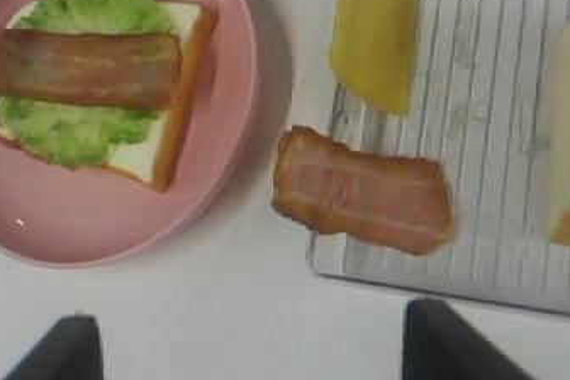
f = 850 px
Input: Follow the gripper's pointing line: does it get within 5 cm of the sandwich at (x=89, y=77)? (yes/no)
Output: No.
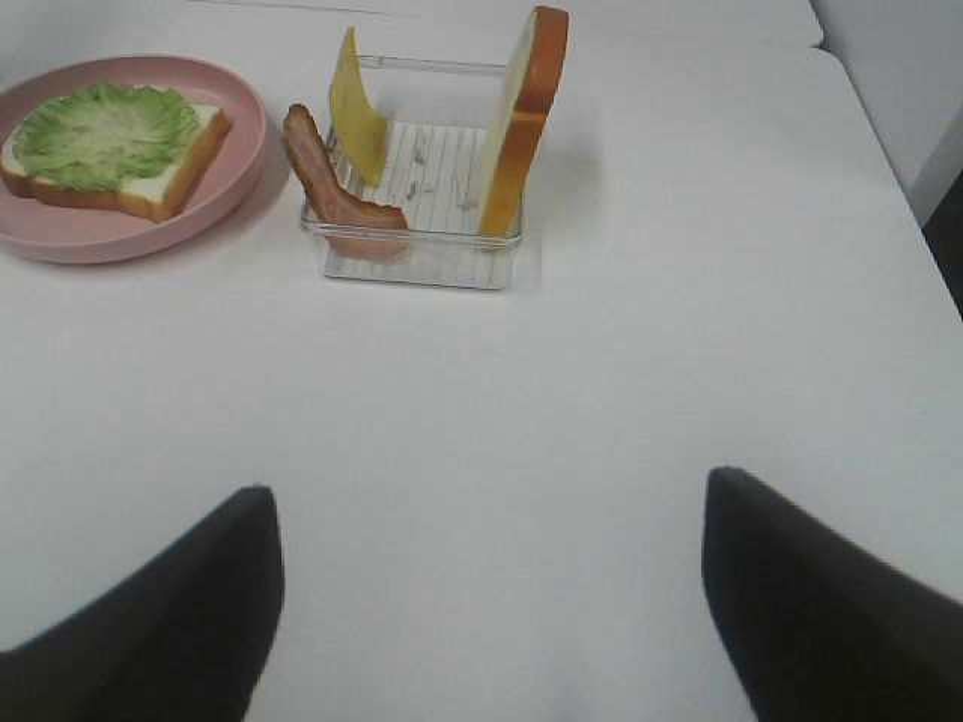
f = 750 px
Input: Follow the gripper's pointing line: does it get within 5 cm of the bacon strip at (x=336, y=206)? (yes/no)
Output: No.
